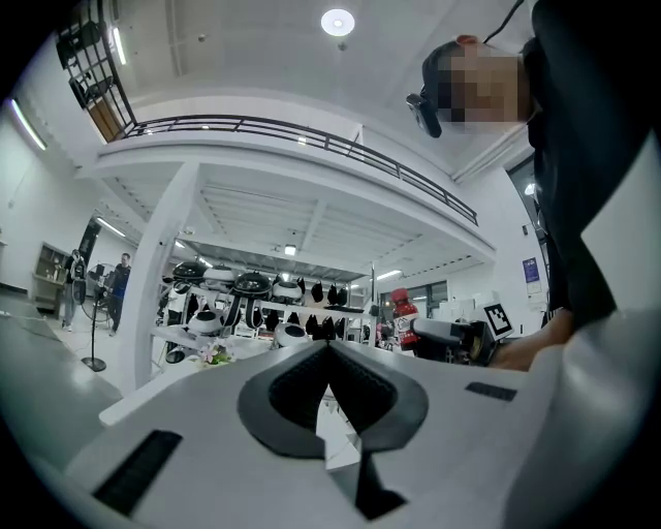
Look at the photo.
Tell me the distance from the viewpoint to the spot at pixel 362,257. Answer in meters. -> Approximately 3.702 meters
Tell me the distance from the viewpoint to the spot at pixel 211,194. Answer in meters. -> Approximately 1.881 meters
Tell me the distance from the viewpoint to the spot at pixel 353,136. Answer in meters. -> Approximately 2.920 meters
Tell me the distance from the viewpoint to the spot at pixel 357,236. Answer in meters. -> Approximately 2.766 meters
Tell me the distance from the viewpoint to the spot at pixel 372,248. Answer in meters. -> Approximately 3.205 meters
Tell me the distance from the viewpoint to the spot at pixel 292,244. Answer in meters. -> Approximately 3.311 meters
